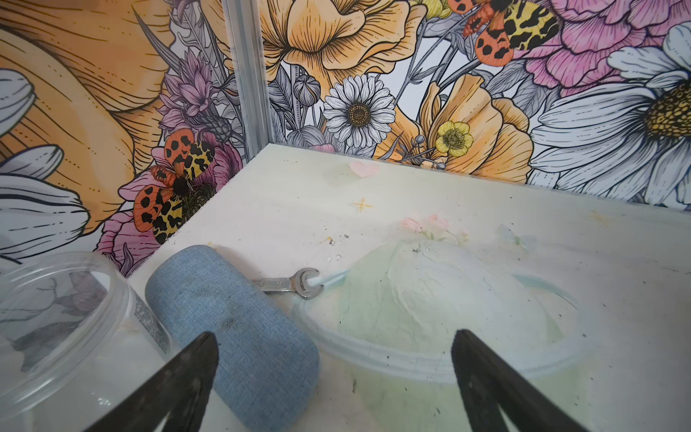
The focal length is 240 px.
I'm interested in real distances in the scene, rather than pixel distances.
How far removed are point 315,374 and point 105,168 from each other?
0.27 m

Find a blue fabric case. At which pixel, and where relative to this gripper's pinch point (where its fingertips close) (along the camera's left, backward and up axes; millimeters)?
[231, 328], offset (72, -74, -27)

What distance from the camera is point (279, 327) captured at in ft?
0.57

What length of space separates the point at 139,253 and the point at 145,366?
0.18 meters

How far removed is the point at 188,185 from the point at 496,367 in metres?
0.39

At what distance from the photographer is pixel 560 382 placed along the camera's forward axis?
184mm

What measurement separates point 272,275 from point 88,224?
0.606 ft

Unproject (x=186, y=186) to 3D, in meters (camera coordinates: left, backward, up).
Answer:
(0.215, -0.348, 0.029)

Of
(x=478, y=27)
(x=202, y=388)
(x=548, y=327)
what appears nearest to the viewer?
(x=202, y=388)

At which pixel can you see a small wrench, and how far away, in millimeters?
(288,286), 233 millimeters

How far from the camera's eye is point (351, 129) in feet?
1.49

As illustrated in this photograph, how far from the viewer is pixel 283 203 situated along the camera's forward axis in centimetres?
32.9

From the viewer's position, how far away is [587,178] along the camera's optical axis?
39.7cm

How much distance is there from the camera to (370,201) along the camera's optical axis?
34.1cm

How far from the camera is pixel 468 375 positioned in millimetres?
86

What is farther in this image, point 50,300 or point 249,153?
point 249,153

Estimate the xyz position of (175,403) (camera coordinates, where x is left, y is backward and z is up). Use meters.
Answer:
(0.048, -0.072, -0.055)

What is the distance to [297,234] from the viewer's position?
11.37 inches

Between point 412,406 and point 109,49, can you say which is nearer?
point 412,406
